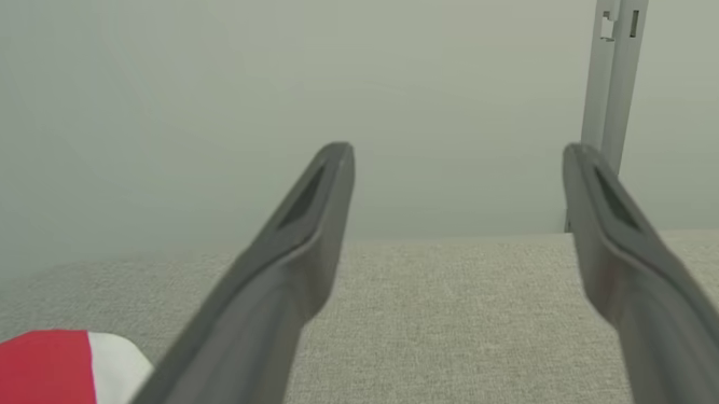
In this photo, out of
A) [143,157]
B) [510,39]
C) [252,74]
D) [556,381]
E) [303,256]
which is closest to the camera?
[303,256]

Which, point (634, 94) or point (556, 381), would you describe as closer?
point (556, 381)

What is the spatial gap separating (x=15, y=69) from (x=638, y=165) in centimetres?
81.4

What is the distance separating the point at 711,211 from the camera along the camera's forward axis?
719 millimetres

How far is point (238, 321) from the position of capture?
0.073 metres

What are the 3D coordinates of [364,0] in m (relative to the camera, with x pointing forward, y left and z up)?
(0.604, -0.005, 0.238)

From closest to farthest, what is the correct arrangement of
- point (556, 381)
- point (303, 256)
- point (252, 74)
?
point (303, 256), point (556, 381), point (252, 74)

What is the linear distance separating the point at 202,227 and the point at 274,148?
0.160m

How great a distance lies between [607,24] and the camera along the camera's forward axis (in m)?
0.595

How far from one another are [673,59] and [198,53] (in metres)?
0.599

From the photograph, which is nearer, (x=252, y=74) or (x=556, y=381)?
(x=556, y=381)

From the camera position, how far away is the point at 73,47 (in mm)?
661

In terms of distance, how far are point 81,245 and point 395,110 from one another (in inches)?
18.73

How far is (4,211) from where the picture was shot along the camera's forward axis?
0.780 meters

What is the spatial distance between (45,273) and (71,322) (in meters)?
0.098

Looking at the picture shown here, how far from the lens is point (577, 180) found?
0.091m

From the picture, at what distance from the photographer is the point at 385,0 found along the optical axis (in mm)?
602

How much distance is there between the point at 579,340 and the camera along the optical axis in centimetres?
31.0

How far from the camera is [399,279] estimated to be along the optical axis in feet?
1.259

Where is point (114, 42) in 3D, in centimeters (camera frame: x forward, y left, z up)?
(65.4, 29.0, 19.2)

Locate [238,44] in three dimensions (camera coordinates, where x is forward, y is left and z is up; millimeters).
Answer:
(642, 144, 190)

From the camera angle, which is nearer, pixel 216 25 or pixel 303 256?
pixel 303 256

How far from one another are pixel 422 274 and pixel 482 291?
4.8 cm
